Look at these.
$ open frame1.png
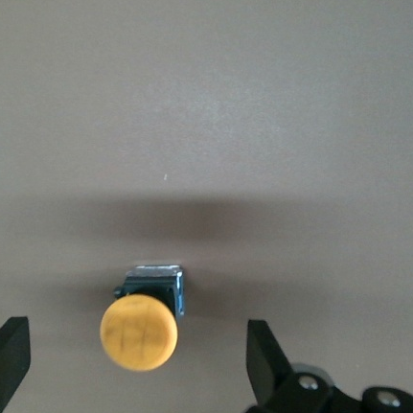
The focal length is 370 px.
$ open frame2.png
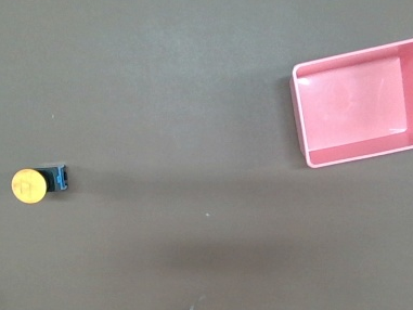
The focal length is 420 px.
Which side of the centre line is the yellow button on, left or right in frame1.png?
Left.
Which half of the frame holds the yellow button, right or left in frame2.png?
Left.
